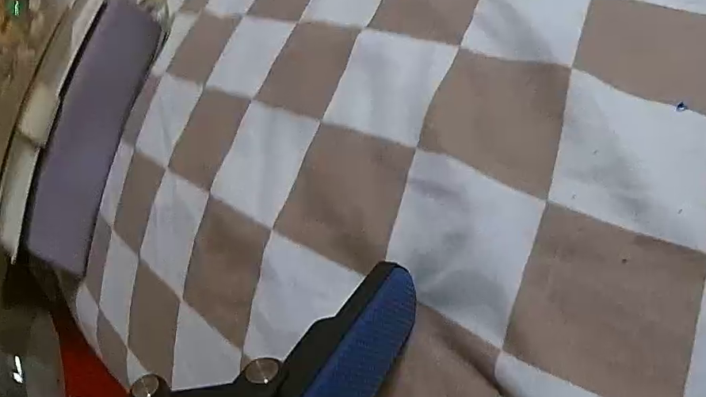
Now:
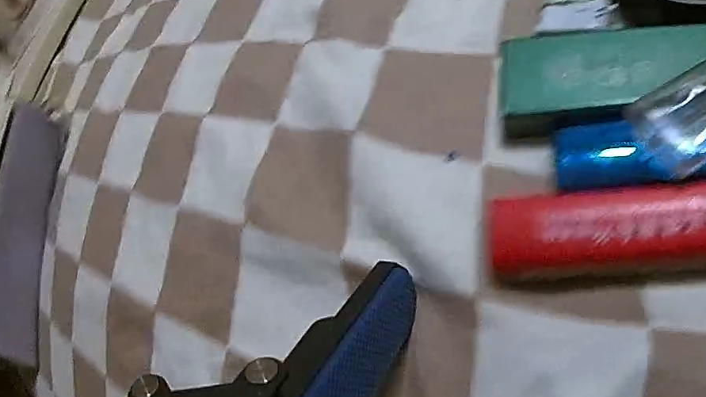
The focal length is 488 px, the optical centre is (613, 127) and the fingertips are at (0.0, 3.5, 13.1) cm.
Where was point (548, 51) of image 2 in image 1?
out of view
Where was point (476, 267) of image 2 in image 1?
out of view
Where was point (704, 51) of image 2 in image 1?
out of view
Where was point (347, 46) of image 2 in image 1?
out of view
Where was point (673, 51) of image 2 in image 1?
out of view
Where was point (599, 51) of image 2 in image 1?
out of view
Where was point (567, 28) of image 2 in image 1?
out of view
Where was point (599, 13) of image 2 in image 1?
out of view
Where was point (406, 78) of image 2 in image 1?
[620, 24]
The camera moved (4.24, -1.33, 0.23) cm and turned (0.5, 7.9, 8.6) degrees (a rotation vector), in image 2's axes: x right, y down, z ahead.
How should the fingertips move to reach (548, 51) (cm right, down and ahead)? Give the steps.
Same point in image 1: out of view, so can't triangulate
Estimated depth ≈ 13.6 cm
Right of the camera = (x − centre x) × depth ÷ focal length = (548 − 613) × 13.6 ÷ 488 = -1.8 cm
Down from the camera = (y − centre y) × depth ÷ focal length = (51 − 127) × 13.6 ÷ 488 = -2.1 cm
Offset = (right, down, depth) − fingertips = (-1.8, -2.1, 13.6) − (0.0, 3.5, 13.1) = (-1.8, -5.6, 0.5) cm
If I closed now, would that point be between the fingertips? no
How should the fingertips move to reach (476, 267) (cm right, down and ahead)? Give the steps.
Same point in image 1: out of view, so can't triangulate
Estimated depth ≈ 11.0 cm
Right of the camera ≈ -3.3 cm
Down from the camera ≈ 3.3 cm
Offset = (right, down, depth) − fingertips = (-3.3, 3.3, 11.0) − (0.0, 3.5, 13.1) = (-3.3, -0.2, -2.1) cm
If I closed now, would that point be between the fingertips? maybe
